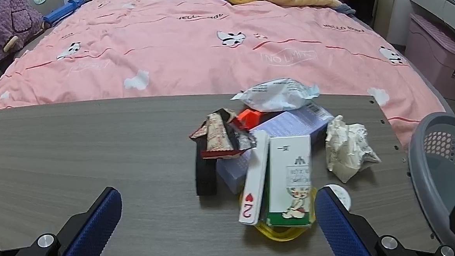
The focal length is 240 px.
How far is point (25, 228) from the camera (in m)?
0.205
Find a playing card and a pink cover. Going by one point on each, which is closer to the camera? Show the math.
Playing card: at (251, 181), depth ≈ 20.4 cm
Pink cover: at (178, 38), depth ≈ 65.5 cm
Depths: 20.4 < 65.5
Answer: playing card
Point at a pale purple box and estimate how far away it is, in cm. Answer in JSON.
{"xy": [289, 124], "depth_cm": 26.5}
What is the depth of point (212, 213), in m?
0.229
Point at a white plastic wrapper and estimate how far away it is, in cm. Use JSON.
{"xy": [275, 95], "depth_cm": 29.5}
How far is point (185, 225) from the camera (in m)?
0.220
